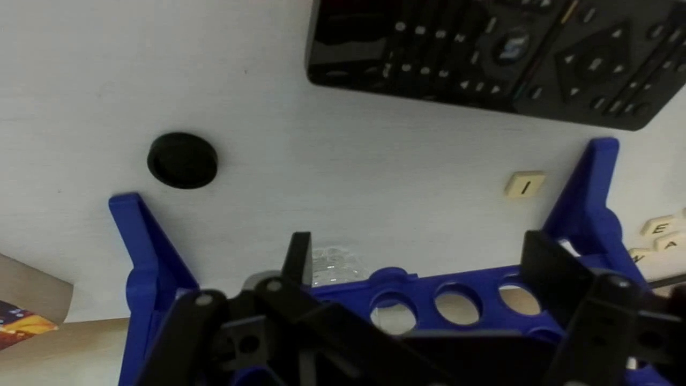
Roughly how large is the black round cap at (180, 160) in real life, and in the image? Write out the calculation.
Actual size ≈ 3.2 cm
Opposite edges: (147, 160), (217, 160)
Apparent size = 217 - 147 = 70 px
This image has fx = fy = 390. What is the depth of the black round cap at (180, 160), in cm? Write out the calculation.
Depth = focal length × actual size / apparent size = 390 × 3.2 / 70 = 17.8 cm
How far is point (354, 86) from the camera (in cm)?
15.4
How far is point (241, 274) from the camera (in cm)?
28.3
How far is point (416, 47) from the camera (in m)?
0.144
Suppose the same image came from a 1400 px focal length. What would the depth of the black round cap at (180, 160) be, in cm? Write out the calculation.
Depth = focal length × actual size / apparent size = 1400 × 3.2 / 70 = 64.0 cm
